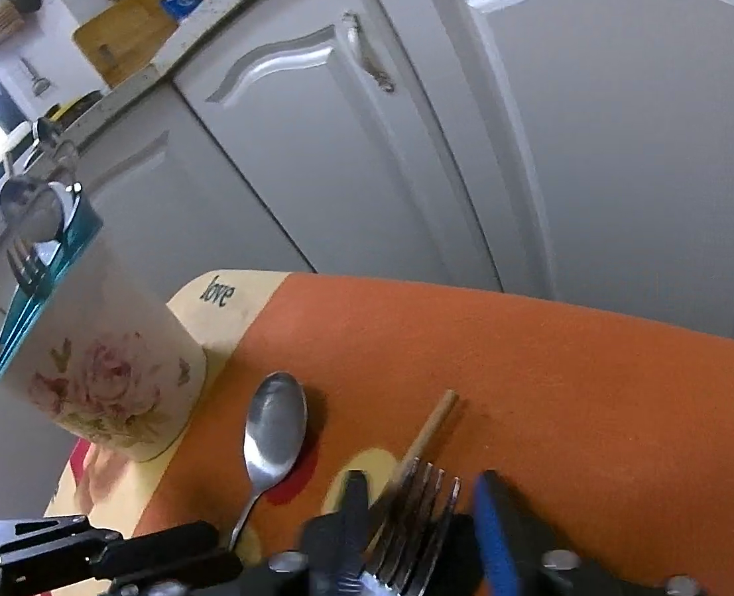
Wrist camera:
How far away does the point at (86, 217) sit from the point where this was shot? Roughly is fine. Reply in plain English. The camera sees the point at (86, 217) at a depth of 179mm.
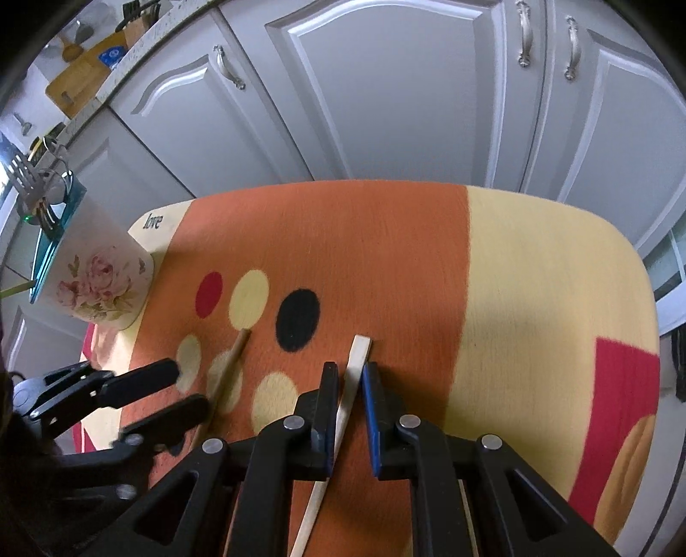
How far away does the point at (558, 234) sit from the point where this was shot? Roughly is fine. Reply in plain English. The camera sees the point at (558, 234) at a depth of 121mm.
